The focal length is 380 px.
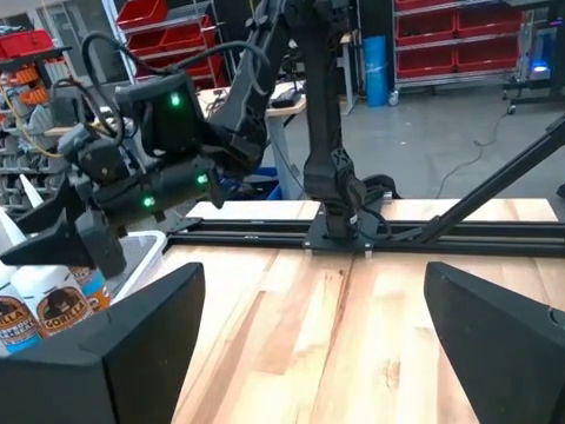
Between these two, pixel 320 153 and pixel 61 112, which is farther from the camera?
pixel 61 112

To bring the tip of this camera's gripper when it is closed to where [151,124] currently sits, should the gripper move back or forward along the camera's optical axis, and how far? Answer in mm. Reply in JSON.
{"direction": "forward", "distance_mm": 254}

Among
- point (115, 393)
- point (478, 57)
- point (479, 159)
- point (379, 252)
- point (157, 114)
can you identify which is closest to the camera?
point (115, 393)

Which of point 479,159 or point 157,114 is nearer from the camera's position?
point 157,114

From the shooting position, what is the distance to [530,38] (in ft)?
12.592

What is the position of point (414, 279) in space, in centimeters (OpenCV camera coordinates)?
(20.8, 10.6, 59.6)

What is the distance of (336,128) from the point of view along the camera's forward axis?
593mm

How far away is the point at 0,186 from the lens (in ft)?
10.310

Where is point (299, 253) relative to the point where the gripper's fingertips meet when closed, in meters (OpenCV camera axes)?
(0.022, 0.058, 0.604)

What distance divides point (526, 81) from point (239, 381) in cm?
459.4

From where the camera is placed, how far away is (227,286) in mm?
666

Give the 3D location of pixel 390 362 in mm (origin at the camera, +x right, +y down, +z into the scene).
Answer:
(135, 187, 472)

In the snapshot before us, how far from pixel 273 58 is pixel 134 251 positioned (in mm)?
348

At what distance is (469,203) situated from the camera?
1.891 ft

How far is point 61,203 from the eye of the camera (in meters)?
0.397

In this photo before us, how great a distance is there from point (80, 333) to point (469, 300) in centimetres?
7.9

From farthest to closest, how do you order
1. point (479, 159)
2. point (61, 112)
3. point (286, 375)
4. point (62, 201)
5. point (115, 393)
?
point (479, 159) > point (61, 112) > point (286, 375) > point (62, 201) > point (115, 393)

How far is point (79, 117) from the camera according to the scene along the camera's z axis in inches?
99.94

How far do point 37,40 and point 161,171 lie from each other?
2959 millimetres

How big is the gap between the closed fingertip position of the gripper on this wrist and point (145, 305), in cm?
5.0

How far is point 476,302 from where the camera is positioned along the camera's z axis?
3.25 inches

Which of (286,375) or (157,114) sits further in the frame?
(286,375)

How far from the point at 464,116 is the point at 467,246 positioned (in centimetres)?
364.0

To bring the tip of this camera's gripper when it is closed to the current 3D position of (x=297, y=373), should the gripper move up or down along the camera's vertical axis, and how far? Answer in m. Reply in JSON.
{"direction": "down", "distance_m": 0.186}

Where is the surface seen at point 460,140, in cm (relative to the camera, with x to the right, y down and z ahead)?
(153.3, -61.2, 326.4)

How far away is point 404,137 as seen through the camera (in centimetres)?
356.0

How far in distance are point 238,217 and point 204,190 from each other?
0.449 metres
